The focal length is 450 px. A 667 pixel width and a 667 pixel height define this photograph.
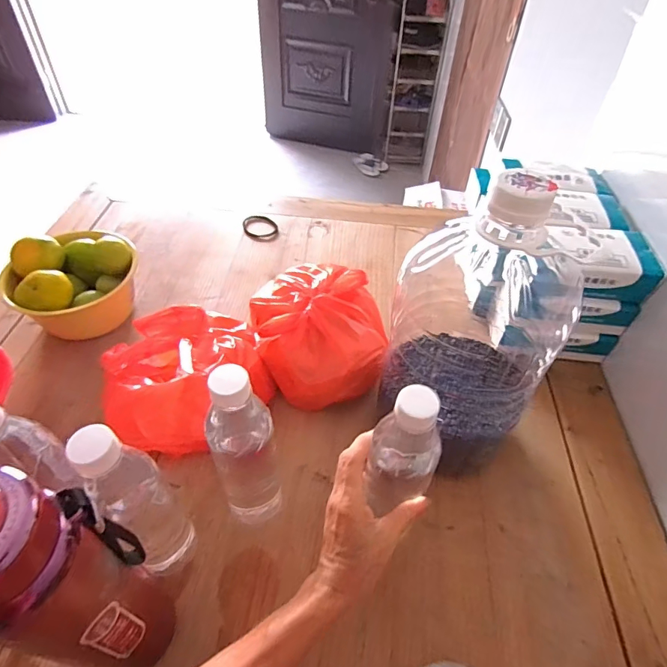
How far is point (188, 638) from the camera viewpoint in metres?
0.420

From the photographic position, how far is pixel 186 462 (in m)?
0.543

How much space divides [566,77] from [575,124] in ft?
0.430

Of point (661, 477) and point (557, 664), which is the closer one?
point (557, 664)

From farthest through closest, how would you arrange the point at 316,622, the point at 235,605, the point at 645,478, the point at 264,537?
the point at 645,478, the point at 264,537, the point at 235,605, the point at 316,622

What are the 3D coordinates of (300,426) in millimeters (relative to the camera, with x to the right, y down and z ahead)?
(-44, 124, 589)

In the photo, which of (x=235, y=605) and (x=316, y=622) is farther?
(x=235, y=605)

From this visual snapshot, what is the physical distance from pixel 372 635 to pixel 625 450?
0.387 m

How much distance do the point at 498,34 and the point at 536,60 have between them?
0.542 feet

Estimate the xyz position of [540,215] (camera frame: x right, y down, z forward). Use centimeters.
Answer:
(15.7, -8.9, 34.9)

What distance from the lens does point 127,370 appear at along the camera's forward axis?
0.554 metres

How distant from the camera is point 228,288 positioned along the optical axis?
2.491ft

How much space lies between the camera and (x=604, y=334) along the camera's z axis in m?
0.632

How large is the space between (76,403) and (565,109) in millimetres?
1481

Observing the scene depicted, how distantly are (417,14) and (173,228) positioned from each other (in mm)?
2166

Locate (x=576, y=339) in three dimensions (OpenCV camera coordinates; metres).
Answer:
(0.343, 0.009, 0.641)

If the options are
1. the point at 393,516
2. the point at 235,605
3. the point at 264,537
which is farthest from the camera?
the point at 264,537

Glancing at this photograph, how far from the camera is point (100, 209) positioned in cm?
91.3

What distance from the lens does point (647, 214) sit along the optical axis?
2.110 ft

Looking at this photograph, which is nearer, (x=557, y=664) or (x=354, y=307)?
(x=557, y=664)

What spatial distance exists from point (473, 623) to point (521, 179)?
41.4 centimetres

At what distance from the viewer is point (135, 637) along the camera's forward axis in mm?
343

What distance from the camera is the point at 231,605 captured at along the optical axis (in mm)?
435
